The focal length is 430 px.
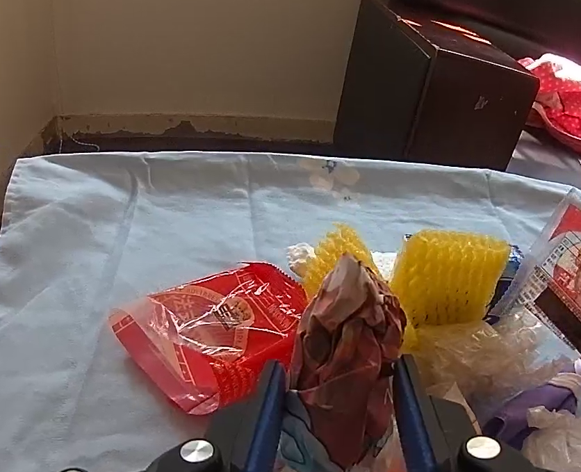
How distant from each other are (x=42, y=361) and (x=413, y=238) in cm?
19.3

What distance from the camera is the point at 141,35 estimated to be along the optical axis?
1.136 meters

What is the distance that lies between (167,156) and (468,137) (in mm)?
475

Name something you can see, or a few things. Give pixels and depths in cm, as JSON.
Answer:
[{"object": "dark cabinet", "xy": [434, 91], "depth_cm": 56.6}, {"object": "crumpled brown-and-red paper wrapper", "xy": [347, 348], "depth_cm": 10.6}, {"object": "red packet", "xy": [213, 334], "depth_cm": 18.7}]

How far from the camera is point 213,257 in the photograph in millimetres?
264

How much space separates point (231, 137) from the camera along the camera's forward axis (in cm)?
137.9

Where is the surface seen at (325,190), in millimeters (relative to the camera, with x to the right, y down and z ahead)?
(26, -34, 325)

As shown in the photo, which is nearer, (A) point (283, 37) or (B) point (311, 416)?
(B) point (311, 416)

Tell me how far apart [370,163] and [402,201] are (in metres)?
0.041

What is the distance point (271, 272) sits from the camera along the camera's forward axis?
0.225 meters

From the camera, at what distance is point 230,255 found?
0.875 ft

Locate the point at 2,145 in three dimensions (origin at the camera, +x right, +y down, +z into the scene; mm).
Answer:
(-805, -259, 977)

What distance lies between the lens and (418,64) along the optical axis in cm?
59.1

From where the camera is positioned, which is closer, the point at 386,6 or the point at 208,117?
the point at 386,6

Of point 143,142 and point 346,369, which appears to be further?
point 143,142

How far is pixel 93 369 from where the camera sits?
0.634 ft

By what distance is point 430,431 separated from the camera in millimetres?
78

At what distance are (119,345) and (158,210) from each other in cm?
11.0
